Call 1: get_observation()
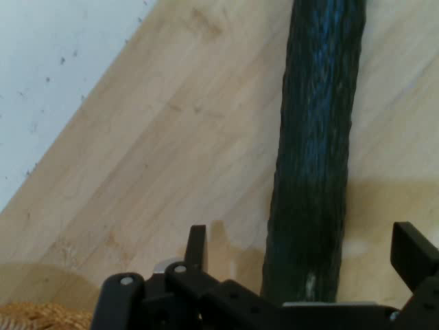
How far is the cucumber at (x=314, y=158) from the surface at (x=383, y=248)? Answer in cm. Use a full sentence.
In the real scene, the cucumber at (x=314, y=158) and the surface at (x=383, y=248) are separated by 6.4 cm, point to point.

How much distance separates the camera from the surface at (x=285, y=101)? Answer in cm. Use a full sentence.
The surface at (x=285, y=101) has a depth from the camera of 21.3 cm.

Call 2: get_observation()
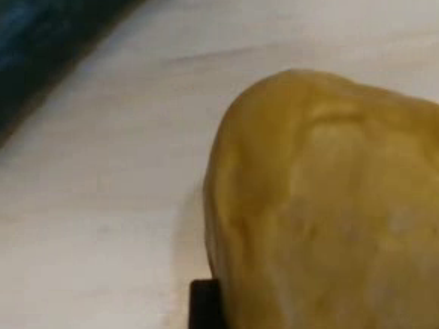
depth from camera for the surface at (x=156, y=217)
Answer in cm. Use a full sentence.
The surface at (x=156, y=217) appears at a camera distance of 28.5 cm.

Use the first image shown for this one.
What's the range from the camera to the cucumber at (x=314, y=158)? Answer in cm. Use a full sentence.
From the lens, the cucumber at (x=314, y=158) is about 20.3 cm away.

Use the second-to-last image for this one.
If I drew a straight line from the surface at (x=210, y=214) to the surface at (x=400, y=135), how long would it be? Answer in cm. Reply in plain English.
Straight-line distance, the surface at (x=210, y=214) to the surface at (x=400, y=135): 11.2 cm.

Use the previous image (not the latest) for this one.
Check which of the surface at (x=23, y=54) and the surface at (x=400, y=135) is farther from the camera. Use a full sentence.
Measured from the camera, the farther of the surface at (x=23, y=54) and the surface at (x=400, y=135) is the surface at (x=23, y=54).

